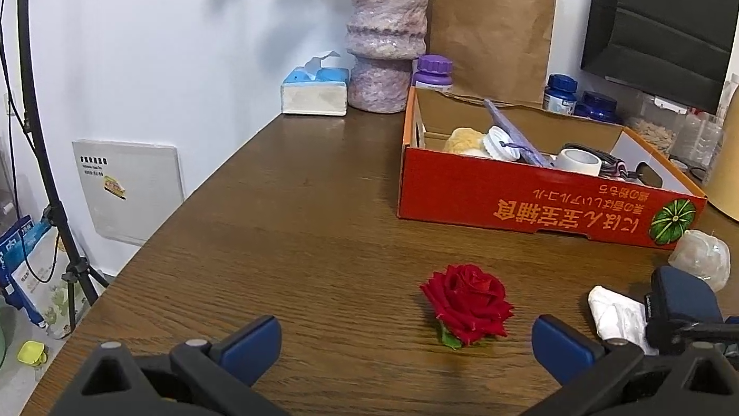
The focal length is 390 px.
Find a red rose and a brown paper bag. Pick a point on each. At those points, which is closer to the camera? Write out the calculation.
Red rose: at (467, 299), depth ≈ 23.5 cm
Brown paper bag: at (490, 18), depth ≈ 55.9 cm
Compare the depths: 23.5 < 55.9
Closer to the camera: red rose
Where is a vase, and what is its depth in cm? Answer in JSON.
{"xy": [388, 25], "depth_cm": 52.9}
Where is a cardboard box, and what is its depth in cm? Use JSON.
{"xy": [443, 187], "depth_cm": 33.4}
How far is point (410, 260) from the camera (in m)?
0.31
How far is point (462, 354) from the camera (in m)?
0.23
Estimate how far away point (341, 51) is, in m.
0.68
